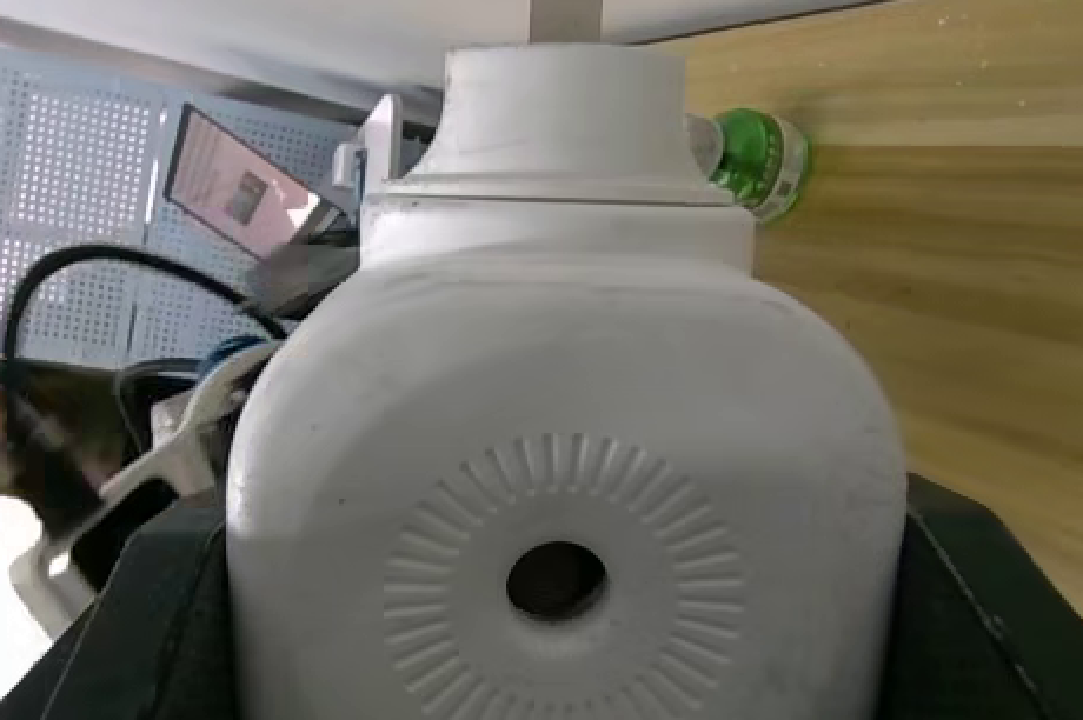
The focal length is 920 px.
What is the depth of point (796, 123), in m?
0.419
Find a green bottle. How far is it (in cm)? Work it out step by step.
Pixel: (754, 154)
Endpoints: (711, 120), (799, 191)
Size in the image = sqrt((799 - 711)**2 + (191 - 120)**2) = 113 px
True size ~ 4.9 cm
Distance from the camera = focal length * true size / size in the image = 920 * 4.9 / 113 = 39.9 cm
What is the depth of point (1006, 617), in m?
0.066
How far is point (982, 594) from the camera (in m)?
0.068
